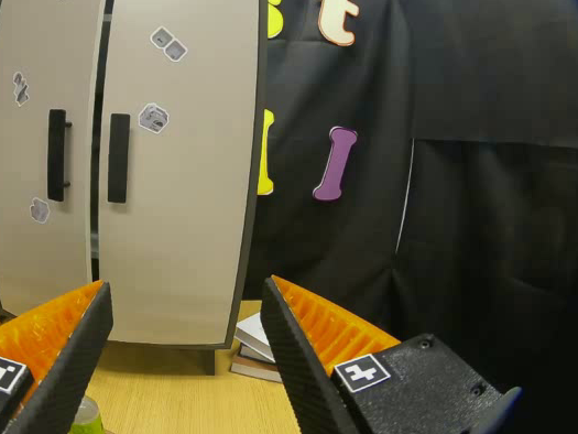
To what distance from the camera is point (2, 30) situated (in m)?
0.33

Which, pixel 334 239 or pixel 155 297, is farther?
pixel 334 239

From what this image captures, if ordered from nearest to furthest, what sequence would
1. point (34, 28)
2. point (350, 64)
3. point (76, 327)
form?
1. point (76, 327)
2. point (34, 28)
3. point (350, 64)

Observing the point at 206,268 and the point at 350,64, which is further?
the point at 350,64

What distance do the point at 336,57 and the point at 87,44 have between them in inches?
35.20

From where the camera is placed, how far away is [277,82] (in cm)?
101.0

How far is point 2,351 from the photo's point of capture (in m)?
0.07

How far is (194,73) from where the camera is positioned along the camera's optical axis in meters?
0.46

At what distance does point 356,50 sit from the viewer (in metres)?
1.07

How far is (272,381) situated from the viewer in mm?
645

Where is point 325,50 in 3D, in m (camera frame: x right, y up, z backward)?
(0.172, 0.642, -1.036)

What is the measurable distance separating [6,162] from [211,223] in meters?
0.39

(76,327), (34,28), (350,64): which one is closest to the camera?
(76,327)

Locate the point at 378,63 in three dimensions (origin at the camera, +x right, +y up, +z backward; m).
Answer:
(0.392, 0.626, -1.116)

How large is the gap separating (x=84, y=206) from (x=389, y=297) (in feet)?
4.09

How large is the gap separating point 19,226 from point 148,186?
268 millimetres

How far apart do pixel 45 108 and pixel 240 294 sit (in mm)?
509

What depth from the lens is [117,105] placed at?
43.9 cm

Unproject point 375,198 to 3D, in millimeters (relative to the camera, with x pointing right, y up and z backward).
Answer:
(342, 66, -1249)

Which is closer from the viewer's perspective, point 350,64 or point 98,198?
point 98,198

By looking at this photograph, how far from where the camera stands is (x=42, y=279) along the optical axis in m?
0.49

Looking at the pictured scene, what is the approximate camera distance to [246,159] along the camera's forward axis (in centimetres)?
52.8

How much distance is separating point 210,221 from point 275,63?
0.74 m
